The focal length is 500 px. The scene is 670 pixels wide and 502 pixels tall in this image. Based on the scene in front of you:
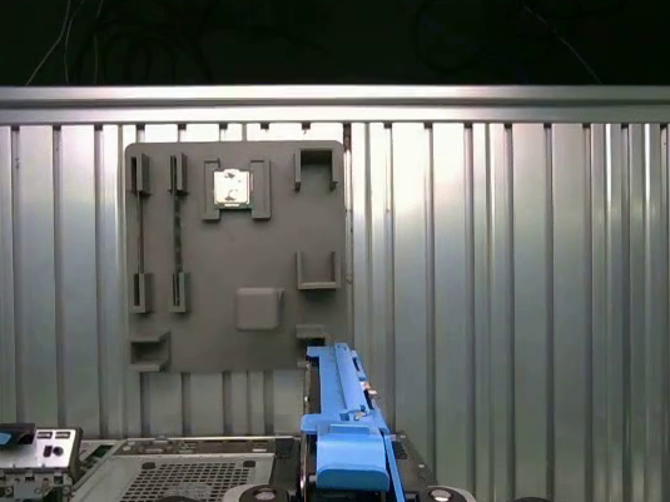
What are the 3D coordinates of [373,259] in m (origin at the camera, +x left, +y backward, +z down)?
(-0.037, -0.486, 0.009)

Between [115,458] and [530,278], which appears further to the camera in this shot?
[530,278]

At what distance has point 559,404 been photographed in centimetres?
49.5

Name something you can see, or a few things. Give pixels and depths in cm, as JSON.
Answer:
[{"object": "grey fixture plate", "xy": [233, 258], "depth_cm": 46.4}, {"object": "disk", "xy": [341, 403], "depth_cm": 17.1}]

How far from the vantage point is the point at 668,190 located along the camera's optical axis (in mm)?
512

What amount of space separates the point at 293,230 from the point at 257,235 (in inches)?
1.36

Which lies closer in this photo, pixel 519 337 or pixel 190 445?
pixel 190 445

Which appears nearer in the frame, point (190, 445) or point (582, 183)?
point (190, 445)

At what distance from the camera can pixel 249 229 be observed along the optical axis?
465 mm

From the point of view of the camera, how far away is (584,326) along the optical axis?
0.500 metres

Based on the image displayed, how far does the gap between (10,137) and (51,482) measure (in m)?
0.322

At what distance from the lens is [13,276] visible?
1.509 ft

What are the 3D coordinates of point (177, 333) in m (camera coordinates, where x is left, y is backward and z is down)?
(0.149, -0.459, 0.078)

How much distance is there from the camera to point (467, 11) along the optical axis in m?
1.366

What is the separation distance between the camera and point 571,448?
49.5 centimetres

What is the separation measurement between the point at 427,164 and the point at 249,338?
243 mm

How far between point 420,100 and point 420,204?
4.04 inches

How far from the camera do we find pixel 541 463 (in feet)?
1.614
